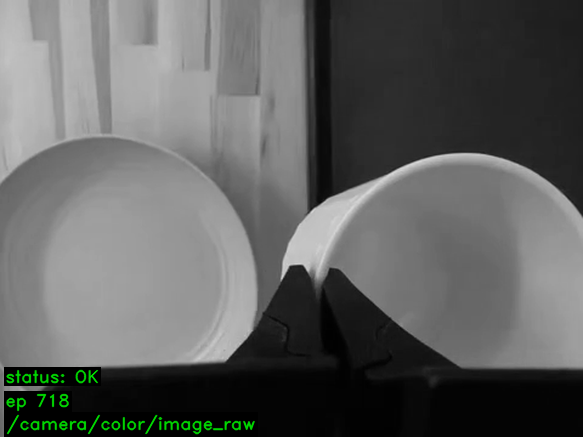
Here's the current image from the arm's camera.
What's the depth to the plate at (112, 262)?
0.359 m
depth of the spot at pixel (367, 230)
0.169 m
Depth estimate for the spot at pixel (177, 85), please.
0.343 m
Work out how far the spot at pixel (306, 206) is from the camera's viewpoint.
0.346 m
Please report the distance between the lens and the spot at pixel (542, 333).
0.123 m
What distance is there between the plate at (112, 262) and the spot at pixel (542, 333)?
0.339 m
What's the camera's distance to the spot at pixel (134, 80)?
0.345 m
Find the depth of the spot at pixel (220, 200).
0.317 m
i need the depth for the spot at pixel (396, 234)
0.171 m
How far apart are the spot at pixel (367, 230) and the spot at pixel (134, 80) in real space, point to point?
0.276 m
